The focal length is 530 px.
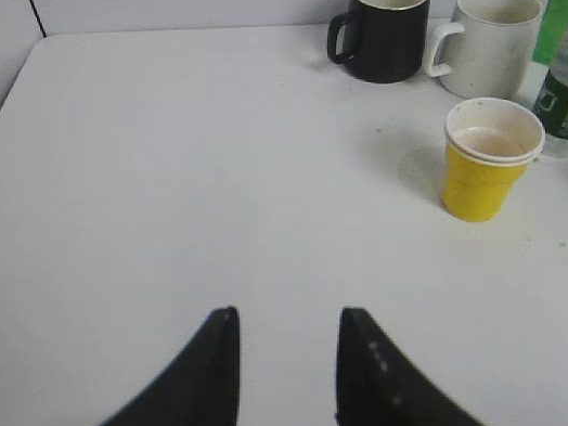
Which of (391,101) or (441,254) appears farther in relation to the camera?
(391,101)

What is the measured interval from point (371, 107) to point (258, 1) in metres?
0.217

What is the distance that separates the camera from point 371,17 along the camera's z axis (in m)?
0.544

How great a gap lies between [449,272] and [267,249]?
0.145 metres

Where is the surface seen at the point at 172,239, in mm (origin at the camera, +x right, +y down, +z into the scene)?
(-93, 22, 446)

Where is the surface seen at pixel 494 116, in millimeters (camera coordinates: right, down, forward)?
(171, -78, 436)

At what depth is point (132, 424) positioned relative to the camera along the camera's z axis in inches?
2.84

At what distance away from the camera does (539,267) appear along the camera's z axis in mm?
425

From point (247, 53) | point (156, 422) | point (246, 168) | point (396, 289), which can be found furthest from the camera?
point (247, 53)

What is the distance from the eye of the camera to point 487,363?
372 mm

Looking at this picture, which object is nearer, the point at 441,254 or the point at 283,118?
the point at 441,254

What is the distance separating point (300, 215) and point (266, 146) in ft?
0.312

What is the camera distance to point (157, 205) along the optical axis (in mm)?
471

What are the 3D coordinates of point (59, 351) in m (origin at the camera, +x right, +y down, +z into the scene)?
(-0.159, 0.098, 0.380)

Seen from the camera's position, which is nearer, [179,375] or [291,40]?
[179,375]

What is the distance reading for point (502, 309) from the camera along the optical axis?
400mm

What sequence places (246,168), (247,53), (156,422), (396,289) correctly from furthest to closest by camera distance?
(247,53) > (246,168) > (396,289) > (156,422)

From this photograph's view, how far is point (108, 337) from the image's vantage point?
38.7cm

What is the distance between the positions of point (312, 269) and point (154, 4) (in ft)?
1.363

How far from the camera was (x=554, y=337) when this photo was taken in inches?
15.15

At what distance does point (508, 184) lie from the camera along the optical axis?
1.399ft

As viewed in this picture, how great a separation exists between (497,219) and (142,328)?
0.993 feet

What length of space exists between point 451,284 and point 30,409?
0.310 m
